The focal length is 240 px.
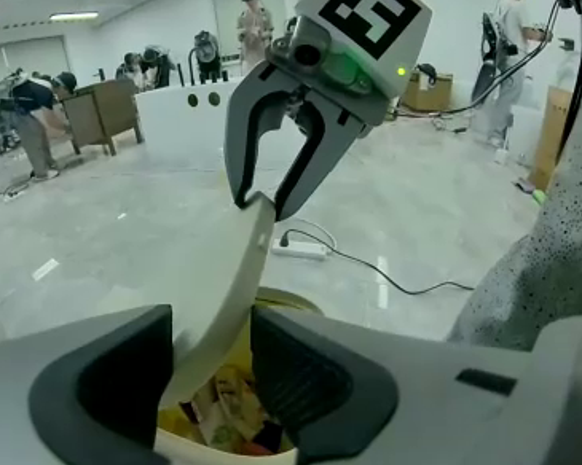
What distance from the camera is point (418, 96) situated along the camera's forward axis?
2.920 meters

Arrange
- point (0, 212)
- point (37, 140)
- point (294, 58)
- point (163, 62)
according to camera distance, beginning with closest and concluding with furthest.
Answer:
1. point (294, 58)
2. point (0, 212)
3. point (37, 140)
4. point (163, 62)

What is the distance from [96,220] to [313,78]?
1.434 meters

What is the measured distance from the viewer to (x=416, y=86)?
286.4 centimetres

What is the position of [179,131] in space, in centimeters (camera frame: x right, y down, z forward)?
(-93.4, -87.0, 180.2)

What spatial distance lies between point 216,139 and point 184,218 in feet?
3.027

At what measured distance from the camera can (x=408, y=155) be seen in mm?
1887

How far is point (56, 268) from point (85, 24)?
23.808 feet

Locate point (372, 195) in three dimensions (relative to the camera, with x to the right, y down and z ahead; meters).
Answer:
(0.460, -0.199, 1.384)

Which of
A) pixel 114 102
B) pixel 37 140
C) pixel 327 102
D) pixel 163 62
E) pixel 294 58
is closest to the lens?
pixel 294 58

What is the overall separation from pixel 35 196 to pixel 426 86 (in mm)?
4530

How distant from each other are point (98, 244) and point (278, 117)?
3.815 ft

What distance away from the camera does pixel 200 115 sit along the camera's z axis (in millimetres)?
1679

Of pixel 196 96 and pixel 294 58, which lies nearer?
pixel 294 58

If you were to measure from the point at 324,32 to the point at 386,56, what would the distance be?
0.146 ft

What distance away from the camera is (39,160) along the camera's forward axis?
4.661 ft

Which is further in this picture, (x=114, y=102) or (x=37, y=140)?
(x=114, y=102)

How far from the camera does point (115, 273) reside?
0.808 metres

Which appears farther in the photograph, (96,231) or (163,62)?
(163,62)

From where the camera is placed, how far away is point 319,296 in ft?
2.729

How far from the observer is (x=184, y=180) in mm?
1518

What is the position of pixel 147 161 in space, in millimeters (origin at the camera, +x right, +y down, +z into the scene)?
(-1262, -618, 1832)

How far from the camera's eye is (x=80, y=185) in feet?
4.665
